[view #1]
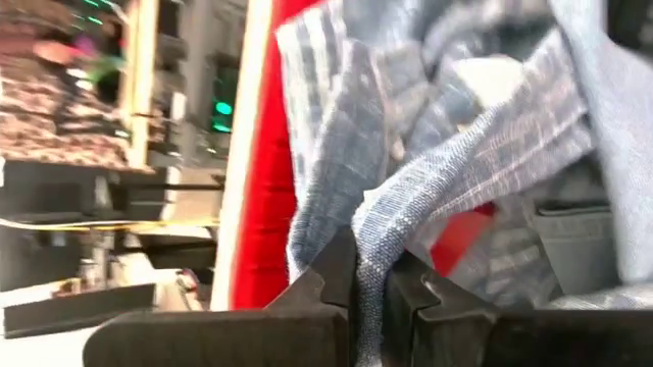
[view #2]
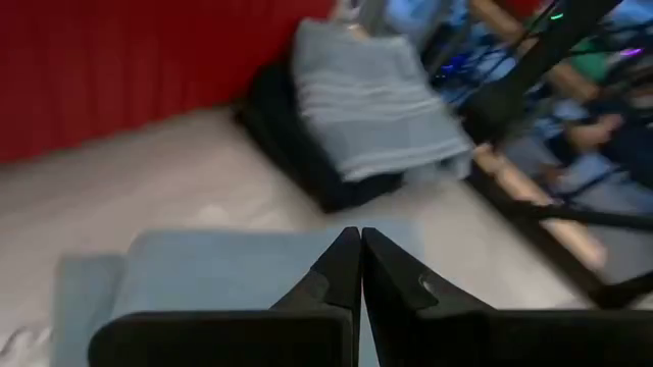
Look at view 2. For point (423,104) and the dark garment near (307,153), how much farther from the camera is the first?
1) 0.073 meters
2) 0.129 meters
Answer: 1
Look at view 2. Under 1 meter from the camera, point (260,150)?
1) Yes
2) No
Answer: 1
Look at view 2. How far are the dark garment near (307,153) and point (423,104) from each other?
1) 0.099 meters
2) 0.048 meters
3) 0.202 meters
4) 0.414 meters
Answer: 3
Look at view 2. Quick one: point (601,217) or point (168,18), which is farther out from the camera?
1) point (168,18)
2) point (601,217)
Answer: 2
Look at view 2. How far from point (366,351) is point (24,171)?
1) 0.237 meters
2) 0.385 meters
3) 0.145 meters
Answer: 2
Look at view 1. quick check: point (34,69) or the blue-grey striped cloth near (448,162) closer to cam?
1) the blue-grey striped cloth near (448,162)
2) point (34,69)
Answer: 1
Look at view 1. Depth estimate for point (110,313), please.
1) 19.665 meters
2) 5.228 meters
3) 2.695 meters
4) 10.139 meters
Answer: 3
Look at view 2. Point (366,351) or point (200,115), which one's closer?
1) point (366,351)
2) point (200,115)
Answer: 1
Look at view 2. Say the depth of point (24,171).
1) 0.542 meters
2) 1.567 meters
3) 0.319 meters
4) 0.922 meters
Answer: 3
